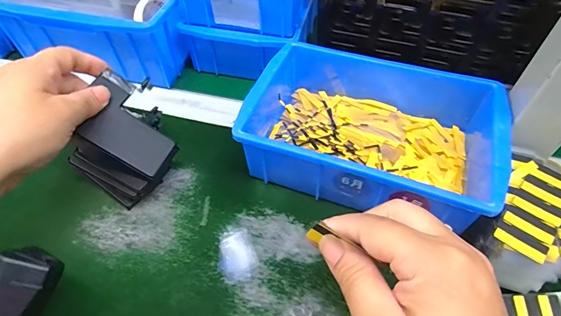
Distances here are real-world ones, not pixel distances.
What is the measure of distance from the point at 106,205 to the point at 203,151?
0.096 meters

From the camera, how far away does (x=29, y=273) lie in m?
0.194

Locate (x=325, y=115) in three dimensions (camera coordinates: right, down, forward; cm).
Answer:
(4.3, -4.0, 32.9)

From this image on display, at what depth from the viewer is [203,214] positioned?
29.1 centimetres

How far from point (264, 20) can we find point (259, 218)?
0.194 metres

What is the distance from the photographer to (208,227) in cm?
28.4

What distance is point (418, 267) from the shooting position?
0.461 feet

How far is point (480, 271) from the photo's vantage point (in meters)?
0.138

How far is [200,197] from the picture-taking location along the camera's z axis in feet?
0.991

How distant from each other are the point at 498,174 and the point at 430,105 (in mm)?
116

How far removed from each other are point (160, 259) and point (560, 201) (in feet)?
0.954

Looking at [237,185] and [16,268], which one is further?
[237,185]

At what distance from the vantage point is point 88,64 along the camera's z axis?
0.892ft

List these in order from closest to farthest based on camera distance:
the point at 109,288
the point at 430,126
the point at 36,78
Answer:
the point at 36,78
the point at 109,288
the point at 430,126

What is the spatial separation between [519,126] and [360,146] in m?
0.120

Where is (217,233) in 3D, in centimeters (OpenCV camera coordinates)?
(-5.0, 6.1, 27.9)

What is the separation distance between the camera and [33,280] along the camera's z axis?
194 mm

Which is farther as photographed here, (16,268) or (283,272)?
(283,272)

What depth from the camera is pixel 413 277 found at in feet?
0.462

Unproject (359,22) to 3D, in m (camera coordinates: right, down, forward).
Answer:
(0.075, -0.129, 0.332)

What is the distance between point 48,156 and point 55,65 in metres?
0.067

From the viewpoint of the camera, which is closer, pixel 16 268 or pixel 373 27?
pixel 16 268

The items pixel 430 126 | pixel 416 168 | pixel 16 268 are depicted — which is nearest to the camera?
pixel 16 268
